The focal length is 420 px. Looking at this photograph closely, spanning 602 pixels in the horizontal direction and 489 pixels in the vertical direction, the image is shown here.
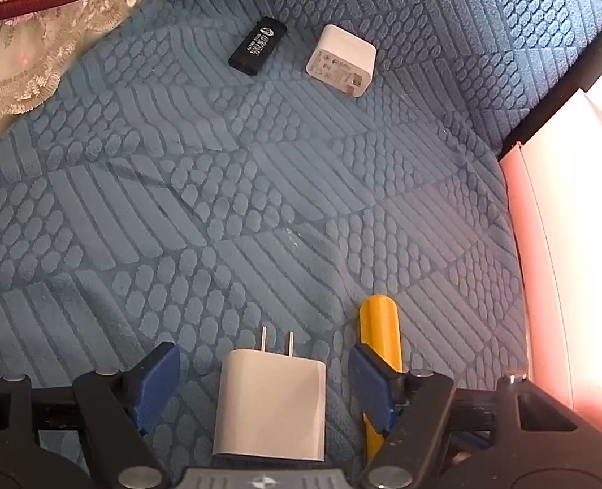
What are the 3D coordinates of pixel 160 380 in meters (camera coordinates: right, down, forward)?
(-0.039, 0.038, 0.110)

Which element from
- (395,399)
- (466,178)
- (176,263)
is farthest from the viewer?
(466,178)

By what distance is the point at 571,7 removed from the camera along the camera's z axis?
260 millimetres

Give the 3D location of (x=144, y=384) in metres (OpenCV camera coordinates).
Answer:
(-0.039, 0.035, 0.097)

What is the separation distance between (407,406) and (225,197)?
0.164 m

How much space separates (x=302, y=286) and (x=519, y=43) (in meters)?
0.289

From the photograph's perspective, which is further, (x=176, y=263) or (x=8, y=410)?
(x=176, y=263)

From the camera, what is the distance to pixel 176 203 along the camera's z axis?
211 millimetres

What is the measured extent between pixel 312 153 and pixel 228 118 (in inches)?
2.34

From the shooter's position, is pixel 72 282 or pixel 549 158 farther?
pixel 549 158

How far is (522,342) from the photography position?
26.9 cm

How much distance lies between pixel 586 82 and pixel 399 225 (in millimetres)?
242

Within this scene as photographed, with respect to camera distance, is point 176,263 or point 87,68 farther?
point 87,68

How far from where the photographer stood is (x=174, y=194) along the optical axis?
0.213 metres

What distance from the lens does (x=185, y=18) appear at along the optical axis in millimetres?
295

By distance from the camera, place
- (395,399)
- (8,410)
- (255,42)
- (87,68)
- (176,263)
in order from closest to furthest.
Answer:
(8,410) < (395,399) < (176,263) < (87,68) < (255,42)

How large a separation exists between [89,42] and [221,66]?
0.097 meters

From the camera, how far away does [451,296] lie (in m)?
0.262

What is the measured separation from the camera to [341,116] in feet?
1.012

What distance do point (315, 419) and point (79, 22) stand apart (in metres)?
0.252

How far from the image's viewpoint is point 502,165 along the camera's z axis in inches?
14.76

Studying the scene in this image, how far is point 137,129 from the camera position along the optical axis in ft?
0.724

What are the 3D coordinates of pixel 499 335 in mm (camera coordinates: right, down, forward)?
(138, 61, 264)
